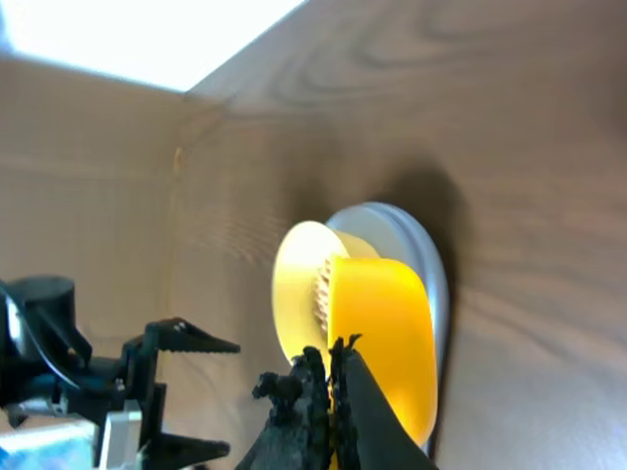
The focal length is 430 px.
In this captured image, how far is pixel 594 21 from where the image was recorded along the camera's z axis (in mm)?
237

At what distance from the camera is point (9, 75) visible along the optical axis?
34.01 inches

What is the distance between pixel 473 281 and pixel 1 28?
3.070 ft

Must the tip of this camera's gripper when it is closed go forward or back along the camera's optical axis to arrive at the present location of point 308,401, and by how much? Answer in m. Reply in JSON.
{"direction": "back", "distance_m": 0.020}

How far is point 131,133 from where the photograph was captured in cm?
98.7

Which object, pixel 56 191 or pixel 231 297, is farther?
pixel 56 191

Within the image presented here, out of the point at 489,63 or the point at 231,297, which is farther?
the point at 231,297

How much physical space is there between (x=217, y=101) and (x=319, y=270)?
56.3cm

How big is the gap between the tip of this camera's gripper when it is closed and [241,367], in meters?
0.580

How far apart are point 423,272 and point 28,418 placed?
381 mm

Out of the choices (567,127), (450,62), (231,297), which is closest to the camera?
(567,127)

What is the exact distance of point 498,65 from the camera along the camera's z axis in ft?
0.951

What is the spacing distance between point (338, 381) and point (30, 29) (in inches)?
37.12

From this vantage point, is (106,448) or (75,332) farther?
(75,332)

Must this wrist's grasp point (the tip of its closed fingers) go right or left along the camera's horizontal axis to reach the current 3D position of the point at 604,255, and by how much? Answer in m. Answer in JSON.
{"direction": "right", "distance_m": 0.157}

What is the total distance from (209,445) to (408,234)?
0.924 ft

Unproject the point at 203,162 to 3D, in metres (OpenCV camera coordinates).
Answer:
(-0.225, -0.148, 0.865)

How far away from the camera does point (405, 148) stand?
36.4 centimetres

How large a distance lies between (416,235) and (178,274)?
76.6 centimetres

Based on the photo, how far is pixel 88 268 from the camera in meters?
0.973

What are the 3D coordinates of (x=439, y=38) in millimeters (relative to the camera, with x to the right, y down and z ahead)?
(101, -158, 337)

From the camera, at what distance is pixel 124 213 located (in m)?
1.000

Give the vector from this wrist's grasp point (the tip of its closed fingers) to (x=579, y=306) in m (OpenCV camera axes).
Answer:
(0.150, 0.006, 0.142)

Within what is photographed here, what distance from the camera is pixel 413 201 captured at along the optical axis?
1.153 ft

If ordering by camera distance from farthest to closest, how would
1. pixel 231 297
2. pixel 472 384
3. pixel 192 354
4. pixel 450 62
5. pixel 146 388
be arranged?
pixel 192 354, pixel 231 297, pixel 146 388, pixel 450 62, pixel 472 384

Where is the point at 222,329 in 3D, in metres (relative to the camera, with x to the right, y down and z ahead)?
(-0.152, 0.159, 0.714)

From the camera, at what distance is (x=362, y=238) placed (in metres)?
0.341
